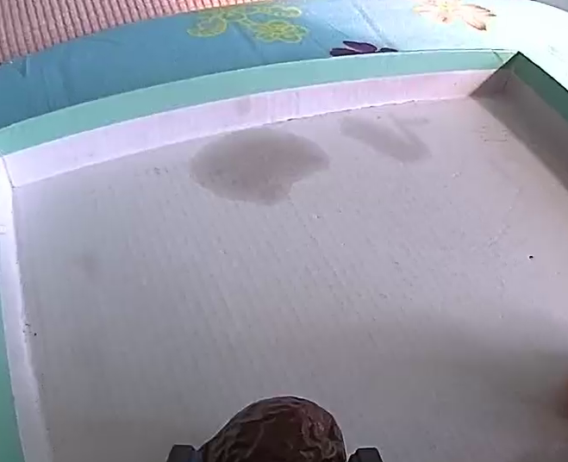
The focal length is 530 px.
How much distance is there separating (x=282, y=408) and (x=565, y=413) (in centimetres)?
11.0

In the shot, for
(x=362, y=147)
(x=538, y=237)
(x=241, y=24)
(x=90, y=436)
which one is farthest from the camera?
(x=241, y=24)

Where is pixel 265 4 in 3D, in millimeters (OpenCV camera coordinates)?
(-13, -166, 361)

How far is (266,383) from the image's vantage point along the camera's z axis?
0.161 meters

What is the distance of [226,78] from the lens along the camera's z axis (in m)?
0.234

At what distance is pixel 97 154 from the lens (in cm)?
22.7

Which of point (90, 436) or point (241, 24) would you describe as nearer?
point (90, 436)

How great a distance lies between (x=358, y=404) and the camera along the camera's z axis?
0.159m

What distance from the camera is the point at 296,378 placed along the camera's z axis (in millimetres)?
163

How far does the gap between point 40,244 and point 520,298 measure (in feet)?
0.627

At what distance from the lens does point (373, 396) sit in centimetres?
16.1

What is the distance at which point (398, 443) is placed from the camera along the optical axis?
0.494ft

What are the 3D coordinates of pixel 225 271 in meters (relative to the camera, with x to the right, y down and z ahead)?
(-0.021, 0.014, 0.191)

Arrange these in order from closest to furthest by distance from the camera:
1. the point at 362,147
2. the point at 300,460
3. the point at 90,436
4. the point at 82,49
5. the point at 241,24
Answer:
the point at 300,460 < the point at 90,436 < the point at 362,147 < the point at 82,49 < the point at 241,24

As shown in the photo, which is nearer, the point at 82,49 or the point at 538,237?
the point at 538,237

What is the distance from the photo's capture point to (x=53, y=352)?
16.2 centimetres

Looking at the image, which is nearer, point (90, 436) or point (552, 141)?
point (90, 436)

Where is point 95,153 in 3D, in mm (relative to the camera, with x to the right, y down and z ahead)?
(-84, -37, 226)

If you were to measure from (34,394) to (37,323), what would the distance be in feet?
0.095

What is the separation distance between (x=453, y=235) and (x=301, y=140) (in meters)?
0.084

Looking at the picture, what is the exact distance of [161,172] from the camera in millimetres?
227

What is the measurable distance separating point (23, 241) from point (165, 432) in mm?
101

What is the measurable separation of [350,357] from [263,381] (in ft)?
0.100
